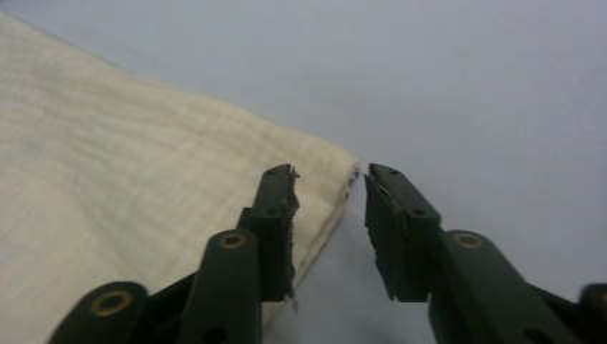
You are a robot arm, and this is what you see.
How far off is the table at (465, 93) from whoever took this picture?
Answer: 155 mm
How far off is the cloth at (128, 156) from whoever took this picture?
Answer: 150 mm
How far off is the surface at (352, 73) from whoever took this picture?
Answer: 168 mm
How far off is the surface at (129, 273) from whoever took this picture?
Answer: 107 mm
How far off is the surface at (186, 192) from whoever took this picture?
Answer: 129 mm
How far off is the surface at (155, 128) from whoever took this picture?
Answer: 159 mm
